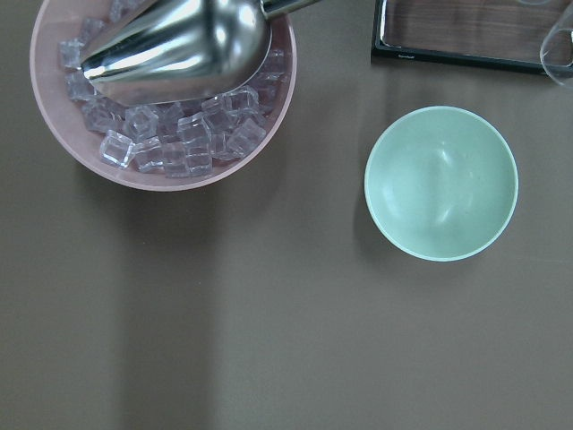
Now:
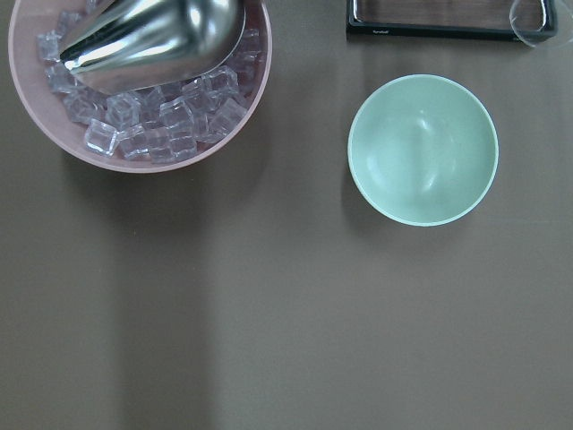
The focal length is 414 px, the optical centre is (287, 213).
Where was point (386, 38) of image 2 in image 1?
[411, 63]
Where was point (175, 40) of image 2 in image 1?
[199, 58]
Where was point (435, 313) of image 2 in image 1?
[440, 347]
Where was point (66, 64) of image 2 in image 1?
[86, 73]
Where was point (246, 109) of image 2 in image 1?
[265, 131]
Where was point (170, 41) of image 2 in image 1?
[194, 58]
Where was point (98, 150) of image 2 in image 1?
[112, 162]
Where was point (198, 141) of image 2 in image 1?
[214, 158]
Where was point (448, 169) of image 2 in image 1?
[465, 202]
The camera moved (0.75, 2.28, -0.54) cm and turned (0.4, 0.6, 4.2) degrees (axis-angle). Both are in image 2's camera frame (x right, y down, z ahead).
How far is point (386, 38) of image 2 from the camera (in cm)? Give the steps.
In image 1: (411, 63)
Lens distortion: small
Without the rotation = (411, 63) rotated by (-0.4, -0.6, -4.2) degrees = (395, 58)
Disparity in y = 58 - 38 = 20 px
Pixels from centre = 58 - 213 = -155 px
Depth = (focal length * move down - pixels from centre * move ahead) / disparity = (414 * 2.28 - (-155) * (-0.54)) / 20 = (943.92 - 83.7) / 20 = 860.22 / 20 = 43.0 cm
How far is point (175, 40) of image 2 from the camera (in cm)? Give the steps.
In image 1: (199, 58)
Lens distortion: small
Without the rotation = (199, 58) rotated by (-0.4, -0.6, -4.2) degrees = (184, 68)
Disparity in y = 68 - 40 = 28 px
Pixels from centre = 68 - 213 = -145 px
Depth = (focal length * move down - pixels from centre * move ahead) / disparity = (414 * 2.28 - (-145) * (-0.54)) / 28 = (943.92 - 78.3) / 28 = 865.62 / 28 = 30.9 cm
